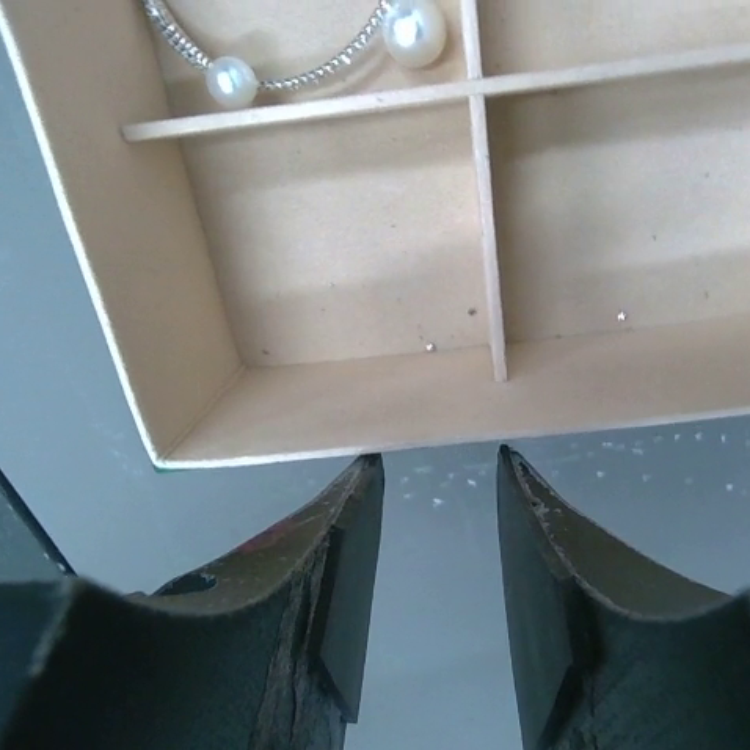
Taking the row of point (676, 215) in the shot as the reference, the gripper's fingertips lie below it.
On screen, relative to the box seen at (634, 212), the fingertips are lower.
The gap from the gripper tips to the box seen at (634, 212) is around 4 inches.
